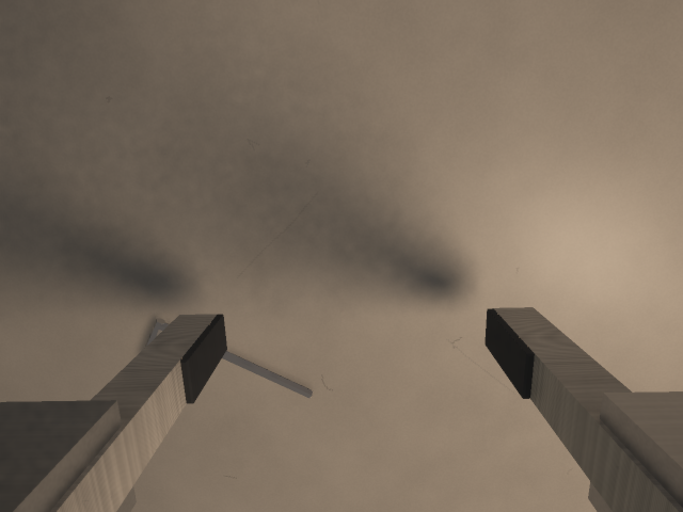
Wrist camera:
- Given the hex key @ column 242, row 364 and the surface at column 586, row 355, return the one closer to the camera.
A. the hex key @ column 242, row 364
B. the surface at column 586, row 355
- B.
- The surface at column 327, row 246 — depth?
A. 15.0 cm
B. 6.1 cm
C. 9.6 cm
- A.
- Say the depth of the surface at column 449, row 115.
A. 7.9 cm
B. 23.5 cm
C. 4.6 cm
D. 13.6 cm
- D.
